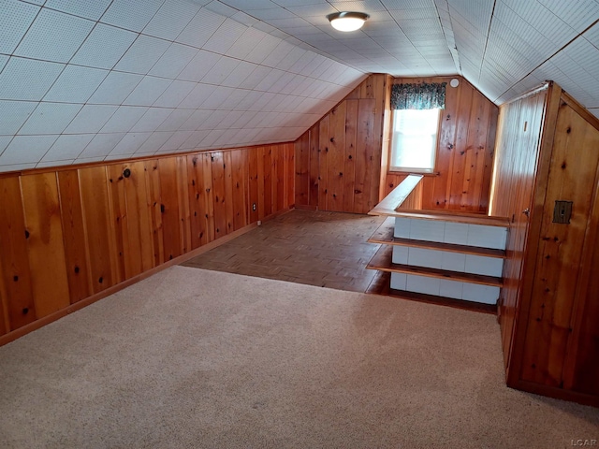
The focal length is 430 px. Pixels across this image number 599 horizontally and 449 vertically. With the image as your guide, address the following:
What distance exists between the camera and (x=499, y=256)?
10.1 feet

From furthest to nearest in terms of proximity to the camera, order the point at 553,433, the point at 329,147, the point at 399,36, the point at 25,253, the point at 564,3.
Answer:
the point at 329,147, the point at 399,36, the point at 25,253, the point at 553,433, the point at 564,3

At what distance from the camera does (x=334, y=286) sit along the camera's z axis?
143 inches

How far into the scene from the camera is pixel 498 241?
3248 mm

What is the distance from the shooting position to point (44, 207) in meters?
2.82

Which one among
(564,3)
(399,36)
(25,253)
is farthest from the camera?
(399,36)

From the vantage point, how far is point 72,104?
2.40 meters

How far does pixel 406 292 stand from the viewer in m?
3.54

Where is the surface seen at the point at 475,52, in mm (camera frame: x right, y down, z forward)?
(1178, -1147, 2889)

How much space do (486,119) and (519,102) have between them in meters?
2.85

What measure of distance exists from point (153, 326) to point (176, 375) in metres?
0.64

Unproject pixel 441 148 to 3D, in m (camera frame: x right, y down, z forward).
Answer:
(2.00, -1.08, 6.11)

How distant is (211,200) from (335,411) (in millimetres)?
3049

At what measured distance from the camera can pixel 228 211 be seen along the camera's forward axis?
503cm

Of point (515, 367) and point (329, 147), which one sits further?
point (329, 147)

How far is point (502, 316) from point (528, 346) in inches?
26.1

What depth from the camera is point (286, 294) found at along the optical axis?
3.45 meters

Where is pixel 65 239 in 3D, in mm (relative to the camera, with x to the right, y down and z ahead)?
(-1617, 107, 2996)

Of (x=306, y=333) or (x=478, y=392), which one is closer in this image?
(x=478, y=392)

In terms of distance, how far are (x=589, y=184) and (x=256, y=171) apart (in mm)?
4090

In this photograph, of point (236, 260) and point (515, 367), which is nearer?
point (515, 367)

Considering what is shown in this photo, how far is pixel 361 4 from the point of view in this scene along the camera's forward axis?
2520mm

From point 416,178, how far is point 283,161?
1.91 m
